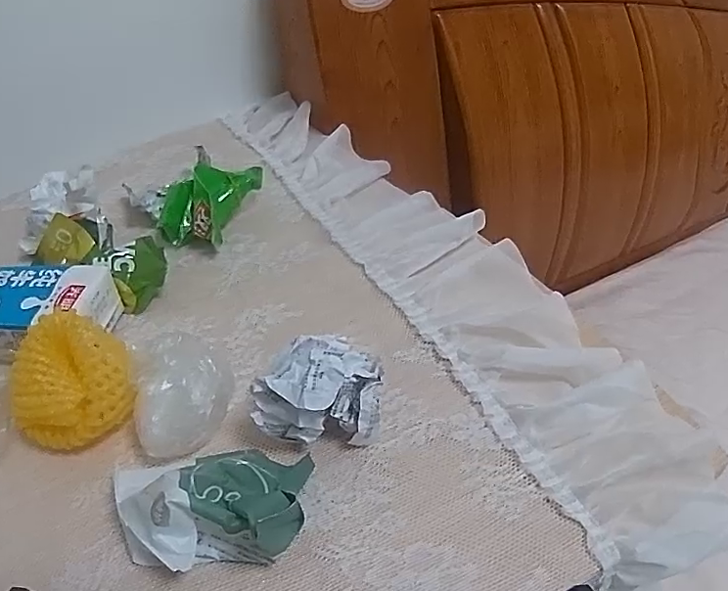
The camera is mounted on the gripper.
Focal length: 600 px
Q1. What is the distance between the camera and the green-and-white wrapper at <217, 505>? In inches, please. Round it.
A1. 10 in

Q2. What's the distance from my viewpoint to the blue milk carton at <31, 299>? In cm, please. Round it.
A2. 36 cm

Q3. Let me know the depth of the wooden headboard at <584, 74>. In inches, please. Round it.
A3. 27 in

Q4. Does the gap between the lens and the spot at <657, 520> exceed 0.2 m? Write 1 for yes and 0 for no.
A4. 1

